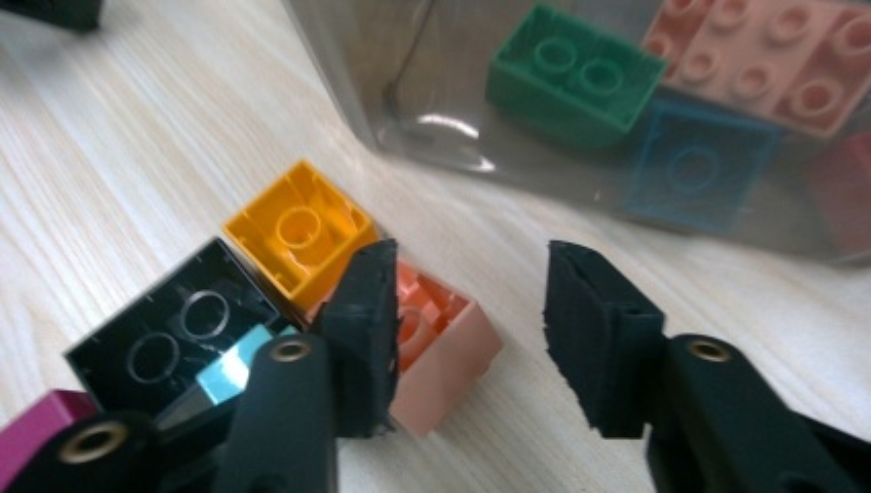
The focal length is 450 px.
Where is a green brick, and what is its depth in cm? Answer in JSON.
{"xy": [576, 70], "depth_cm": 14.2}
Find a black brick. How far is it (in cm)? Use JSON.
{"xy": [169, 329], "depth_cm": 11.9}
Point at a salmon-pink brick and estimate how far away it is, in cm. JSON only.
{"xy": [442, 348], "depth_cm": 10.3}
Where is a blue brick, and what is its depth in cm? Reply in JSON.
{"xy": [693, 163], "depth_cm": 12.8}
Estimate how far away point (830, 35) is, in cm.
12.1
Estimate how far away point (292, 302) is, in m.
0.123
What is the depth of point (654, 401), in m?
0.072
